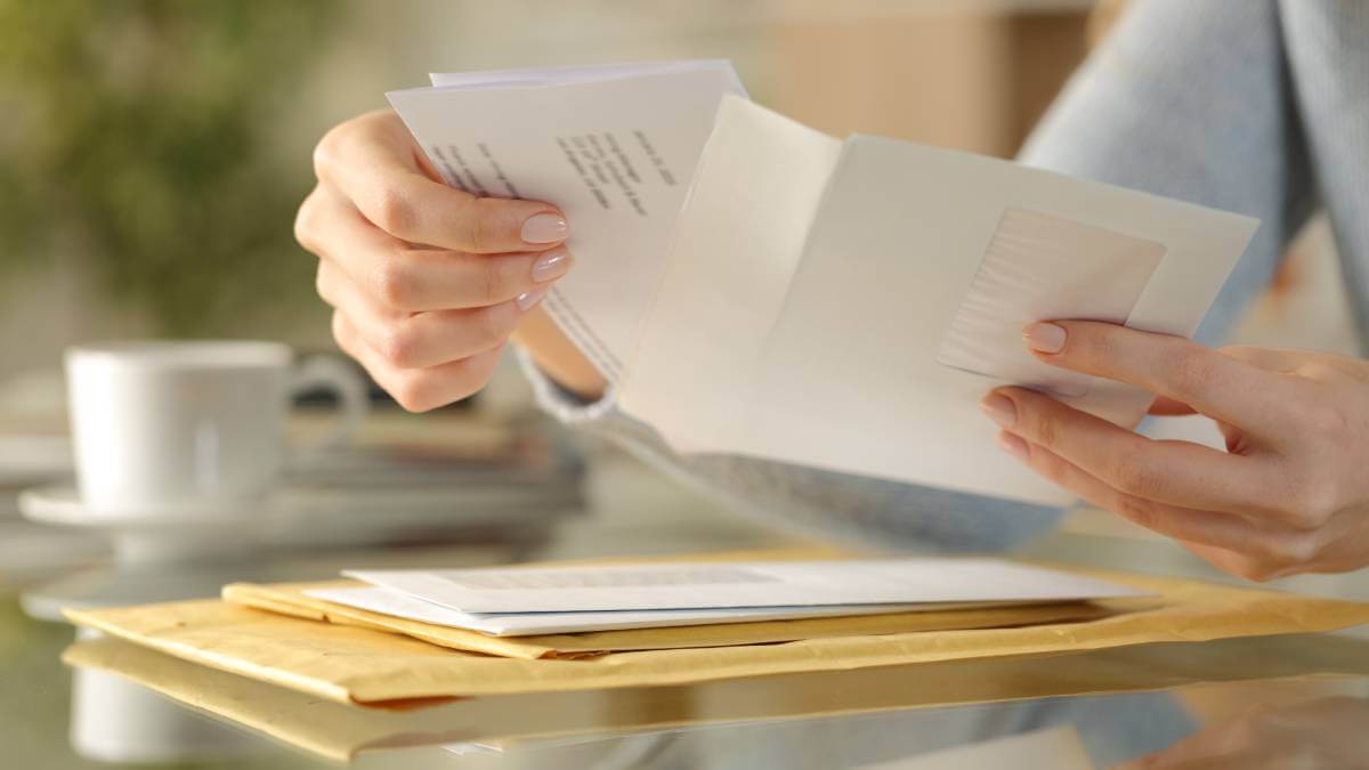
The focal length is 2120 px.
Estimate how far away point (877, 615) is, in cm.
56.8
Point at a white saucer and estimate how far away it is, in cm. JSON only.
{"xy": [135, 517], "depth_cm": 78.4}
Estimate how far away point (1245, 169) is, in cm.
90.7
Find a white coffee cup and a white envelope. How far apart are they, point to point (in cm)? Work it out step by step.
White coffee cup: at (189, 421), depth ≈ 81.0 cm
White envelope: at (742, 585), depth ≈ 58.0 cm
Offset in the image plane ≈ 21.0 cm
Depth offset = 81.0 − 58.0 = 23.0 cm
Straight-line distance = √(offset in the image plane² + depth offset²) = √(21.0² + 23.0²) = 31.1 cm
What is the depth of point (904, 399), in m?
0.62
